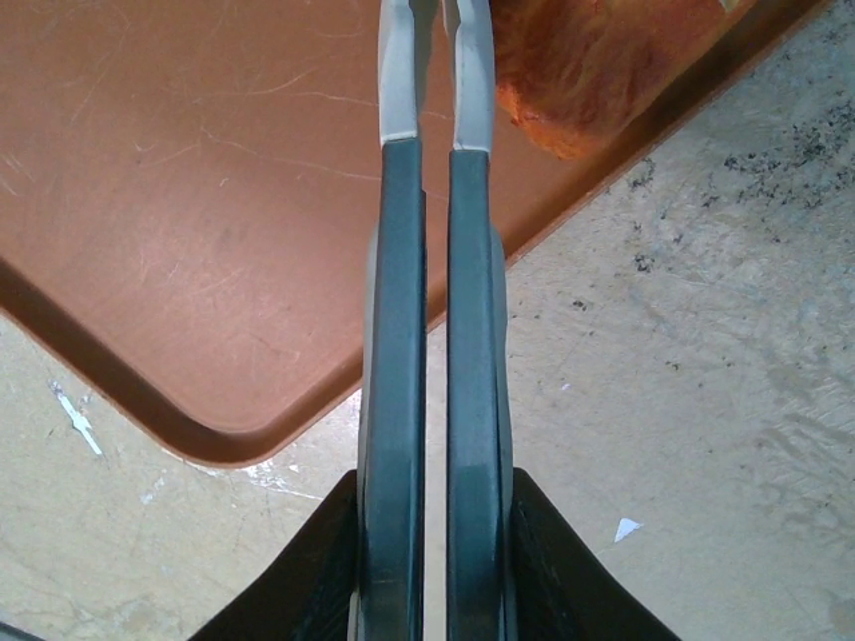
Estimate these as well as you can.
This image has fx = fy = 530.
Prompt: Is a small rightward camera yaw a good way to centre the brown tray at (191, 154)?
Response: no

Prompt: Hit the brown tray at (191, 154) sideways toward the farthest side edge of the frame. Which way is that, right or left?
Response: right

